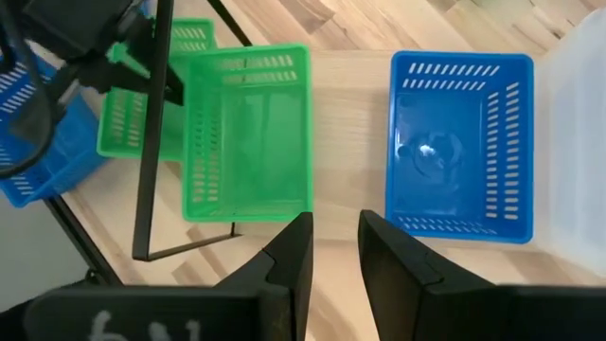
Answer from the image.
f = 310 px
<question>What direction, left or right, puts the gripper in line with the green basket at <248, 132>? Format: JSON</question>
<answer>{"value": "left"}</answer>
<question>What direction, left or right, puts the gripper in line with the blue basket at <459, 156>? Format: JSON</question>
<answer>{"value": "right"}</answer>
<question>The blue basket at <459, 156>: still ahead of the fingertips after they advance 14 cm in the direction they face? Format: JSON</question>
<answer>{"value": true}</answer>
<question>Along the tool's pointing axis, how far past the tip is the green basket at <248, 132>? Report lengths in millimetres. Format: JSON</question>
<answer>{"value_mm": 223}</answer>
